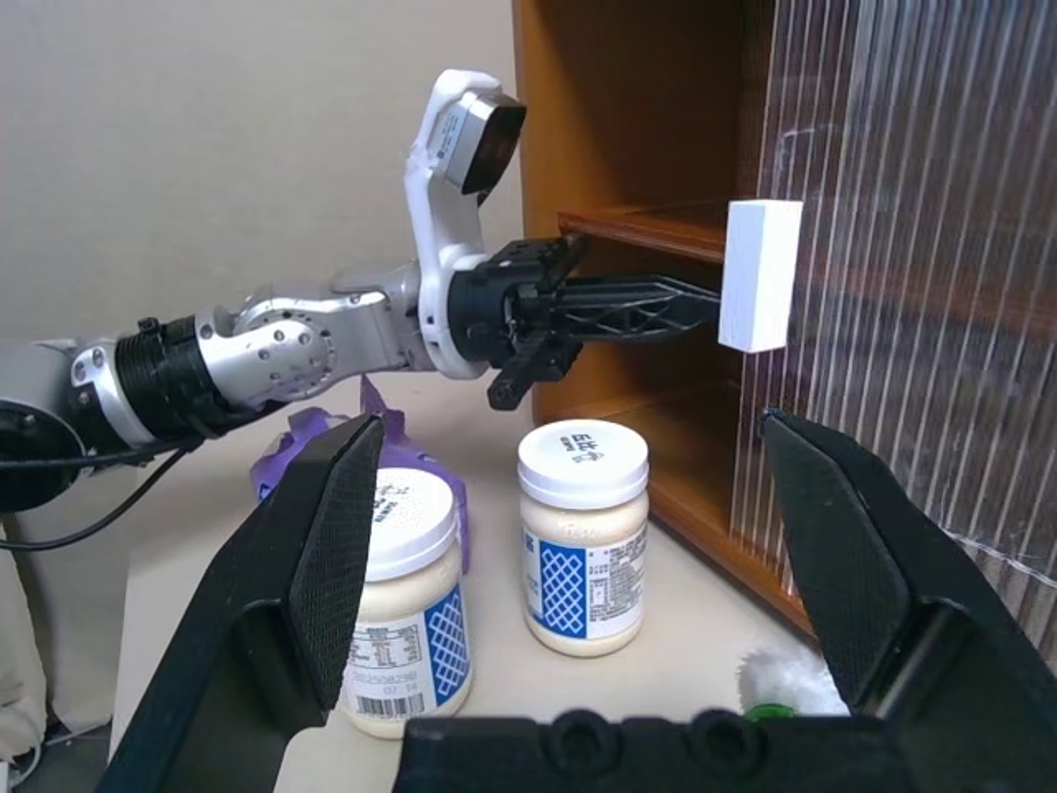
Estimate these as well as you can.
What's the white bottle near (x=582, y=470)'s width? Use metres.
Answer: Best guess: 0.052 m.
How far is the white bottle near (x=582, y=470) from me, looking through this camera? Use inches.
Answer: I'd estimate 10.6 in.
